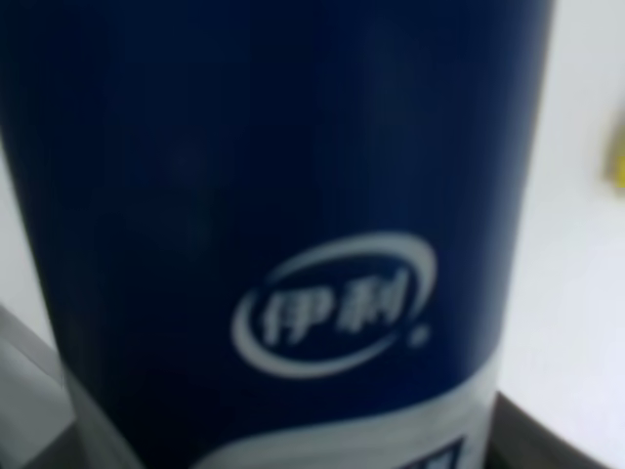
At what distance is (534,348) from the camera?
0.34 meters

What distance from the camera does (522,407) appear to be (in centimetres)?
34.1

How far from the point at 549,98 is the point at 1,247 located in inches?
12.14

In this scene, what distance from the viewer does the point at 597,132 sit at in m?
0.33

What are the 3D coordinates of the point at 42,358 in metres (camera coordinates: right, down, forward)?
(-0.156, 0.063, 0.342)

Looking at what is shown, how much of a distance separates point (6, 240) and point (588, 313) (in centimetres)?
32.3

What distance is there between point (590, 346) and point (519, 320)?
0.138ft

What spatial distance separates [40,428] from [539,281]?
294mm

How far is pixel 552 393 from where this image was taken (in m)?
0.34

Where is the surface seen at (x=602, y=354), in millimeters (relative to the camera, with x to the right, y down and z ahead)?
(159, 60, 339)

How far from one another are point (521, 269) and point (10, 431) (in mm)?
304

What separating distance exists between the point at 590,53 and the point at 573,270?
11.8cm

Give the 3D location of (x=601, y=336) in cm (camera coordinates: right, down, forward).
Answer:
(15.8, 5.0, 33.8)

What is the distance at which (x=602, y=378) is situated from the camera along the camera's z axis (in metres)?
0.34

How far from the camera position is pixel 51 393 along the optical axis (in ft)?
1.13

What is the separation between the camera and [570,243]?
33.4 cm

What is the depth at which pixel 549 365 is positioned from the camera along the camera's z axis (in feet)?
1.11

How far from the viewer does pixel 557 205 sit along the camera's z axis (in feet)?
1.09
